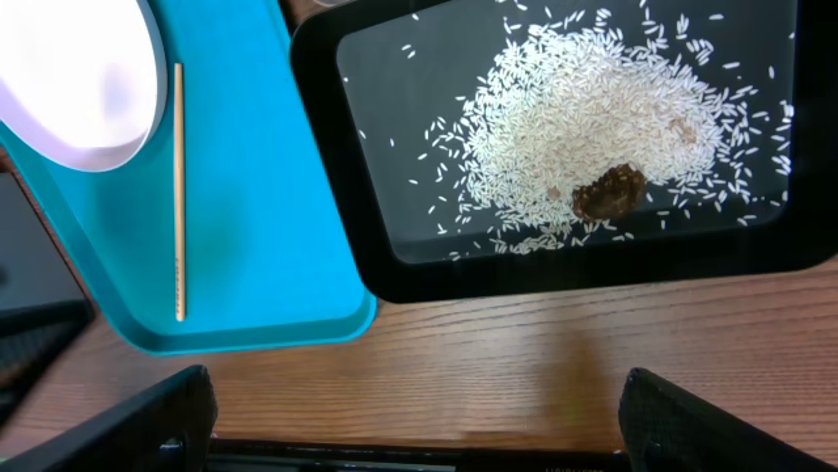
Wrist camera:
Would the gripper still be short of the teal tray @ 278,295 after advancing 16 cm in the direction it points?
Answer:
Yes.
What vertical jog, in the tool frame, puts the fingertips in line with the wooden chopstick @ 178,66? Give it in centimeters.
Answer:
5.5 cm up.
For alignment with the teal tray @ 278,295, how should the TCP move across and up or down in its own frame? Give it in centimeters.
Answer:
12.2 cm to the left / 13.2 cm down.
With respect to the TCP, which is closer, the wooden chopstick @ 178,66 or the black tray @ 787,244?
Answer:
The black tray.
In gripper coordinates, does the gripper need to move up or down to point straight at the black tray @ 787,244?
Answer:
Down.
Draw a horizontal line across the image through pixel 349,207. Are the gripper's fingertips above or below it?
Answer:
Below.
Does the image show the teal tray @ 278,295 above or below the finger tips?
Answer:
Above.
